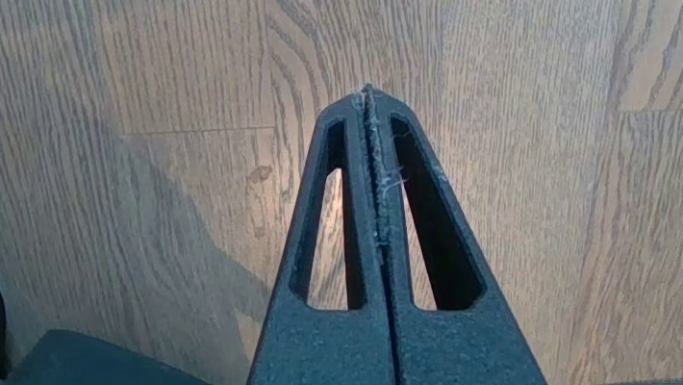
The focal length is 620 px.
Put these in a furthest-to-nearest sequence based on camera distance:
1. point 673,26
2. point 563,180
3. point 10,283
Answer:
point 10,283
point 563,180
point 673,26

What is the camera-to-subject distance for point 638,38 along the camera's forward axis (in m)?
0.441

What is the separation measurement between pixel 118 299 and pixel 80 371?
75 mm

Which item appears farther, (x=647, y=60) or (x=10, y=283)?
(x=10, y=283)

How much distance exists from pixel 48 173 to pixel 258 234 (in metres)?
0.177

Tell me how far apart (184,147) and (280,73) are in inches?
3.88

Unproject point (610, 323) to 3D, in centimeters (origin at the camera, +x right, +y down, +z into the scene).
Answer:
(23.3, 11.3, 56.0)

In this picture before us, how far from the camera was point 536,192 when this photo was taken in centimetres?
49.7

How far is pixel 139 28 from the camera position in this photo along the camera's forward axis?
0.435 m

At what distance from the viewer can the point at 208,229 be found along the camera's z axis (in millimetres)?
515

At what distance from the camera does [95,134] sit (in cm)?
47.4

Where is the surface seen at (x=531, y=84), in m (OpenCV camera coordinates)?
(0.139, -0.080, 0.456)

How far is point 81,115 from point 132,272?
0.485ft

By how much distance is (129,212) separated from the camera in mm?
507

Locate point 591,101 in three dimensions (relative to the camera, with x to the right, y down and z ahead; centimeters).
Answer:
(18.4, -6.8, 46.3)

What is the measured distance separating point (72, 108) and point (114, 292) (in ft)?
0.568

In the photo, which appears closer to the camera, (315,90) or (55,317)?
(315,90)

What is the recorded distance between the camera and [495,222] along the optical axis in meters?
0.510

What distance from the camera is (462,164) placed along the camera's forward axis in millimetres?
486

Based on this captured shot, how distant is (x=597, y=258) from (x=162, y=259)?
14.39 inches

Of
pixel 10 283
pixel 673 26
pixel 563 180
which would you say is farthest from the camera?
pixel 10 283

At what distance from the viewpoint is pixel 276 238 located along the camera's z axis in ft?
1.708
